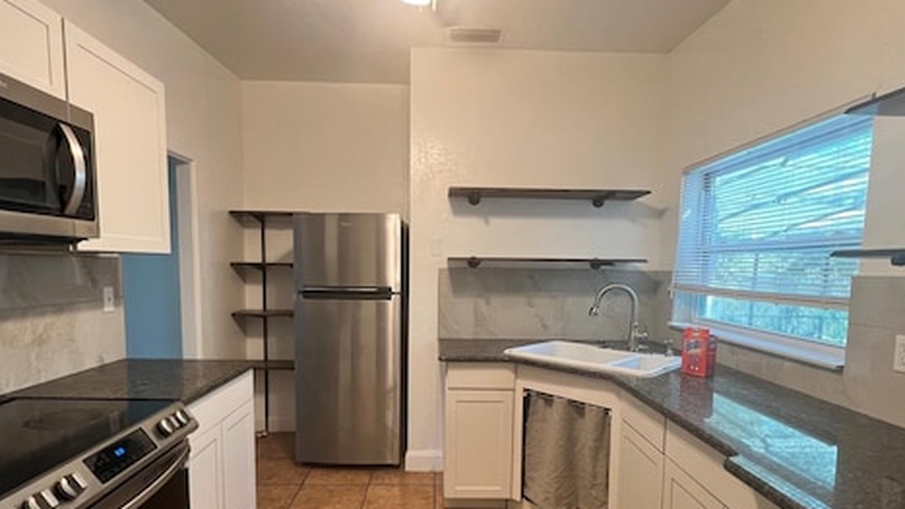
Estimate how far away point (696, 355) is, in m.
2.174
